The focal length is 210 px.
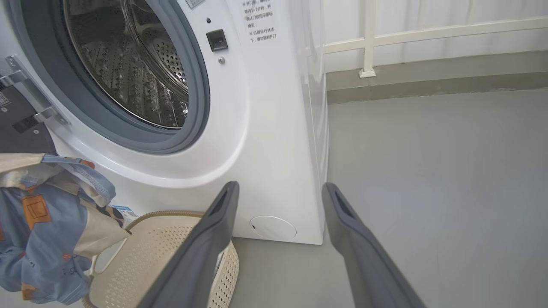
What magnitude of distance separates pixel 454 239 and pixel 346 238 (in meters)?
0.529

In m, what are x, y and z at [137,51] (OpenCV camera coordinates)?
(-0.416, -0.302, 0.617)

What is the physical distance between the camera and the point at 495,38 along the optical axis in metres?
0.871

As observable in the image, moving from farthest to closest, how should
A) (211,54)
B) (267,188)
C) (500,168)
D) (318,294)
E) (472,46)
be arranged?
(472,46) → (500,168) → (318,294) → (267,188) → (211,54)

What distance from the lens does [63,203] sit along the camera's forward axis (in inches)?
10.26

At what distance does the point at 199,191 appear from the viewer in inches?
16.97

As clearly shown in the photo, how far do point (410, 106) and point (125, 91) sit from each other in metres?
1.016

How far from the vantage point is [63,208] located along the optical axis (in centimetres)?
25.9

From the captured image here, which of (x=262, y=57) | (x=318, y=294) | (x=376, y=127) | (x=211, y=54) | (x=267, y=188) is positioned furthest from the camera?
(x=376, y=127)

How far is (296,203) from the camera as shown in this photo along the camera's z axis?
0.385 meters

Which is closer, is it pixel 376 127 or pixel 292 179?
pixel 292 179

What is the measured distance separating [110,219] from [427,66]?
1.253 meters

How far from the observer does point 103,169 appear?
461mm

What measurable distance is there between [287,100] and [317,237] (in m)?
0.319

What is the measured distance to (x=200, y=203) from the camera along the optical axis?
460mm

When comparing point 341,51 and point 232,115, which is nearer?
point 232,115

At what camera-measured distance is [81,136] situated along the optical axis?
0.430 metres

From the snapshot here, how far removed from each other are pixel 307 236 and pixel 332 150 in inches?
14.86

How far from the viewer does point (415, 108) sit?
83.5 cm

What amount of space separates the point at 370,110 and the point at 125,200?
937 mm

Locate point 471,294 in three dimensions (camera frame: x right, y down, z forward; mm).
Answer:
(354, 258, 354)

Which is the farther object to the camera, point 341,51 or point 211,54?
point 341,51

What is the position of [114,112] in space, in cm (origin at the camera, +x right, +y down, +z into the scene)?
(-35.1, -8.5, 44.8)
